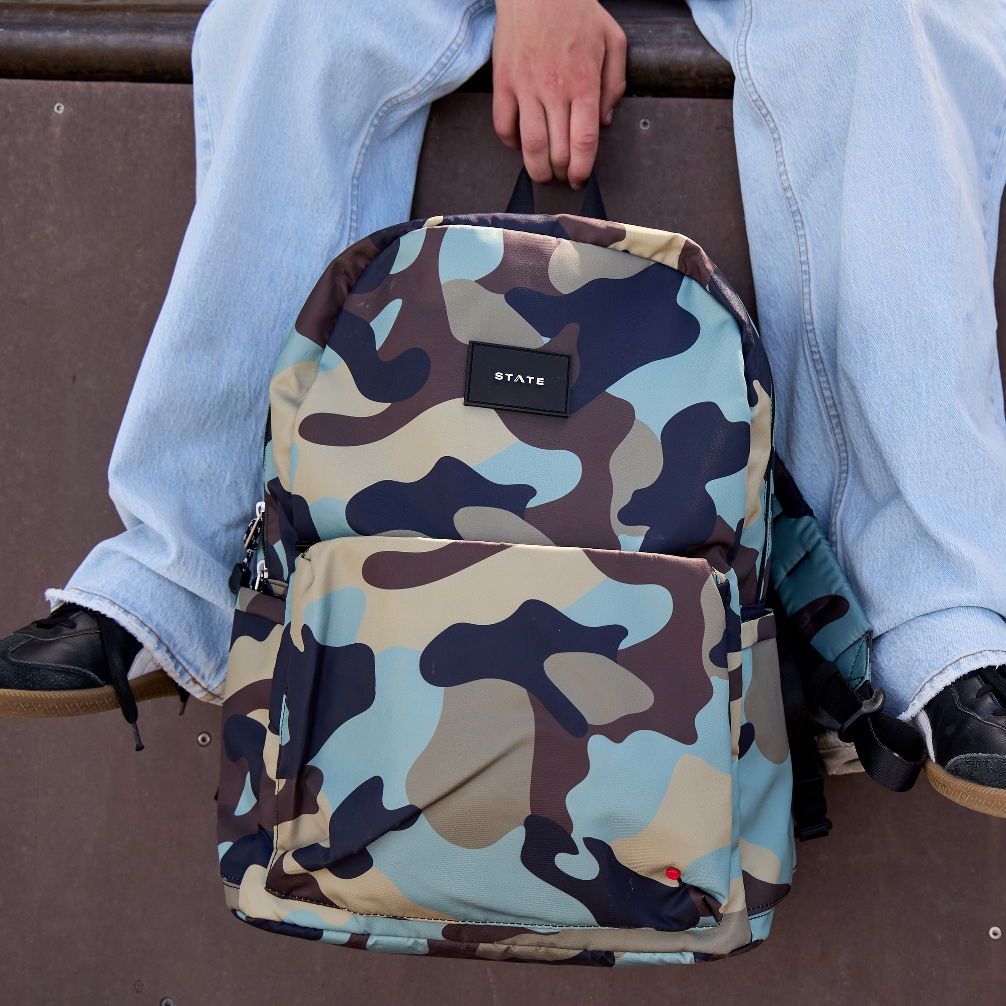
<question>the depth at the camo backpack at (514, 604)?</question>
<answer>491mm</answer>
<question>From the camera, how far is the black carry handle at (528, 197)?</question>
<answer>639mm</answer>
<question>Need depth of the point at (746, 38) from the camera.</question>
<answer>632mm</answer>
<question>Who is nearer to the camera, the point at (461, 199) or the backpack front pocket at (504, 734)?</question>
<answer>the backpack front pocket at (504, 734)</answer>
